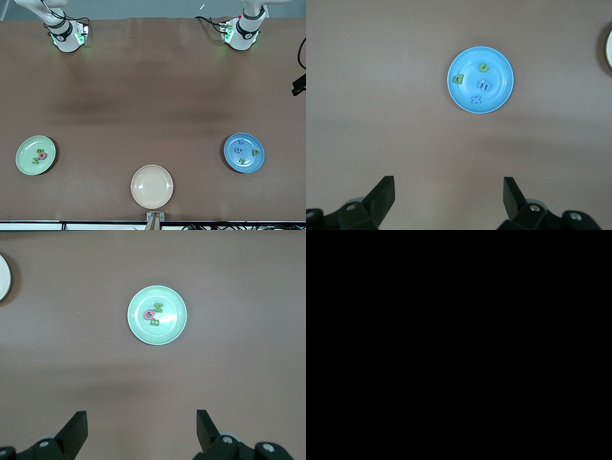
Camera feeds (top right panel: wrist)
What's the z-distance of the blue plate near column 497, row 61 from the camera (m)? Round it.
0.56
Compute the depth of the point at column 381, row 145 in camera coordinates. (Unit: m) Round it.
0.62
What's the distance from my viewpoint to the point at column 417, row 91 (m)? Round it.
0.59
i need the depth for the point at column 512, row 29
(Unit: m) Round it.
0.56
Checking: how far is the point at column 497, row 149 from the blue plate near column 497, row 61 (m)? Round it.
0.28
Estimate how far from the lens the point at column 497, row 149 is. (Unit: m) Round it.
0.61
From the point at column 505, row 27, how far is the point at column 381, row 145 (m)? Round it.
0.55
